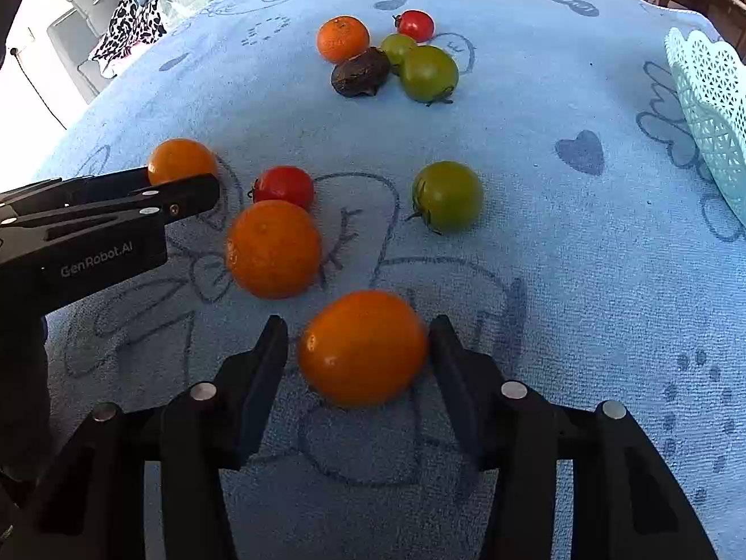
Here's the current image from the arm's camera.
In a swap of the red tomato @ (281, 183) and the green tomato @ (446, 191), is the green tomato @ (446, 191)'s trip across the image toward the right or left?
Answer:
left
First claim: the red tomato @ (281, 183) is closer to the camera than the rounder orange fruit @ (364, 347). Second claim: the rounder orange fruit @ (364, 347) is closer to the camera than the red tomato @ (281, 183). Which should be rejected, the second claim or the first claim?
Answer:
the first claim
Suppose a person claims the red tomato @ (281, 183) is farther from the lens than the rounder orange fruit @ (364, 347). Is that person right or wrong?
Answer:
right
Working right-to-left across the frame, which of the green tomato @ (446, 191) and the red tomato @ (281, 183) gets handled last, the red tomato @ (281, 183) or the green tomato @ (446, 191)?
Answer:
the red tomato
